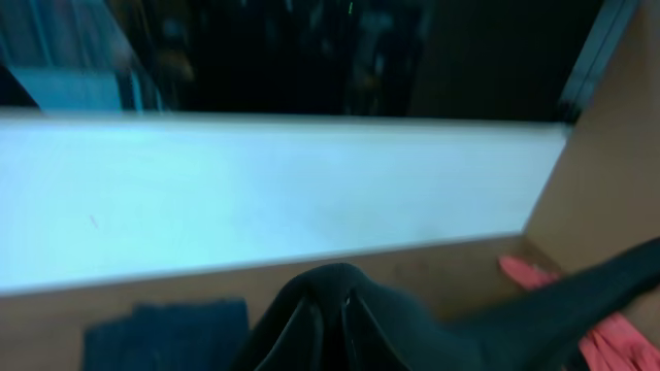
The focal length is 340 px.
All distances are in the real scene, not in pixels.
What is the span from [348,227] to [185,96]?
1.675 ft

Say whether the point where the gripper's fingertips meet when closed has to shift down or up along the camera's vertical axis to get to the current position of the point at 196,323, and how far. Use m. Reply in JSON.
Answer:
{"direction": "down", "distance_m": 0.216}

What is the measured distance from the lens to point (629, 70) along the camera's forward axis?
0.852m

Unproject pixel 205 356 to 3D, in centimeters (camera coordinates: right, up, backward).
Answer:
(-21.0, -28.2, -55.1)

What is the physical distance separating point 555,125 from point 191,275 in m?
1.115

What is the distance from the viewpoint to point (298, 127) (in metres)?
0.733

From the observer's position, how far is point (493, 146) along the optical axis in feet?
3.084

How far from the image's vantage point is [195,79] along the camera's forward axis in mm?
661

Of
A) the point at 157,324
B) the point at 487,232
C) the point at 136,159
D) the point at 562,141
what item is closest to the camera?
the point at 157,324

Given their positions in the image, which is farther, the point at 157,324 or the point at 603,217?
the point at 603,217

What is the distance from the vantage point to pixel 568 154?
1008mm

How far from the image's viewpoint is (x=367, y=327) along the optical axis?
0.068m

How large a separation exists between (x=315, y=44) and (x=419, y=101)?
0.996 feet

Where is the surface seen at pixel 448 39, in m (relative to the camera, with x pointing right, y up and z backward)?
(0.272, 0.345, -0.786)

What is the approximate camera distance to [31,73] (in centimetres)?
57.5

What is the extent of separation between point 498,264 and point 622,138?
1.523 feet

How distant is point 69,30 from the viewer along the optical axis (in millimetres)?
565

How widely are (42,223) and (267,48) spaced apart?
22.24 inches

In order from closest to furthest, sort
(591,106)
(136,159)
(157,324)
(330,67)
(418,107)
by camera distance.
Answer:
(157,324), (136,159), (330,67), (418,107), (591,106)

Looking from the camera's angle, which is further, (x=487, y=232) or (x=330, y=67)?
(x=487, y=232)

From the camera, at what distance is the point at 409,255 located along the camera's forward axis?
3.240ft

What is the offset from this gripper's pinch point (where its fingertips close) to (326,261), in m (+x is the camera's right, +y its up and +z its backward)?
(-0.016, -0.172, -0.821)

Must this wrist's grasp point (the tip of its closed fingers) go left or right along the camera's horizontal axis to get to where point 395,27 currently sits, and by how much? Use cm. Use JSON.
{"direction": "right", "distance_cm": 13.9}

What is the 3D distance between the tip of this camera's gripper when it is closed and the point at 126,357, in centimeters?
60.6

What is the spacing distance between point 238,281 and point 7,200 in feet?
1.545

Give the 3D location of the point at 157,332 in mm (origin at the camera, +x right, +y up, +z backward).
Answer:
(-305, -254, -577)

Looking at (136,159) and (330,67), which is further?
(330,67)
